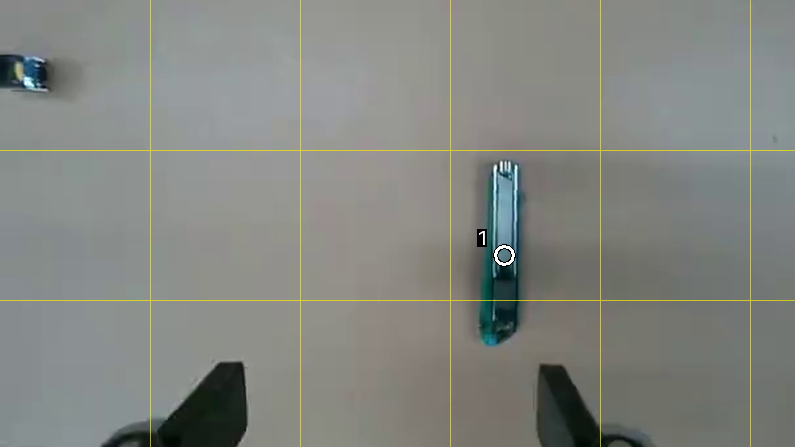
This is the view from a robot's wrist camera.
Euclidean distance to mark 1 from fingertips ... 12.3 inches
